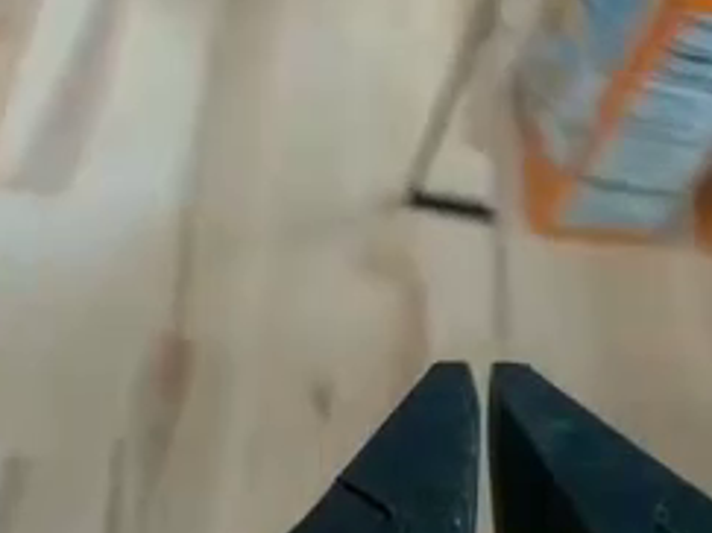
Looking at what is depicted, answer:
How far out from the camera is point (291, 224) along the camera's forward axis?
1.585 feet

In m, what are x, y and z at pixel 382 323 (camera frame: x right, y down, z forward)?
(0.014, 0.027, 0.463)

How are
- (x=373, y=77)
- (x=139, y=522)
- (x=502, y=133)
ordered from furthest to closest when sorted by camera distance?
1. (x=373, y=77)
2. (x=139, y=522)
3. (x=502, y=133)

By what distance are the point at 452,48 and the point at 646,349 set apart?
31.9 centimetres

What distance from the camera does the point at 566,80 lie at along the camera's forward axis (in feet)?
0.989

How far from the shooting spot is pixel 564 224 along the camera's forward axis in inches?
12.35

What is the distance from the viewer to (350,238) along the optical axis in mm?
486

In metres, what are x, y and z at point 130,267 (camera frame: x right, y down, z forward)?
(-0.104, 0.000, 0.452)

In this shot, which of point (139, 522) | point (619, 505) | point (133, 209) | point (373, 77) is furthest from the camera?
point (373, 77)

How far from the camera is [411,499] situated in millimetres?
72

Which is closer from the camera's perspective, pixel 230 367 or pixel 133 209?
pixel 230 367

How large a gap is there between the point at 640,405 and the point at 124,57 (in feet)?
1.143

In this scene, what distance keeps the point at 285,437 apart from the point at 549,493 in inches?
13.93

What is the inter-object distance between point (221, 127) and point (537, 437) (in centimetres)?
44.2

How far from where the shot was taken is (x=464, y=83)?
0.562 meters

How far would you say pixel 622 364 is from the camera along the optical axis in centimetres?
30.0

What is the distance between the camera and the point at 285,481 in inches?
16.17

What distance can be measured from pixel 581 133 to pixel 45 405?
0.830 feet

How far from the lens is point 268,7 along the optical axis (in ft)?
1.849

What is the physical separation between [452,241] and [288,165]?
0.095 metres

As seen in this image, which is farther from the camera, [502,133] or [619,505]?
[502,133]

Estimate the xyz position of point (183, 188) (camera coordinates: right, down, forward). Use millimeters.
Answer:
(-86, -39, 482)
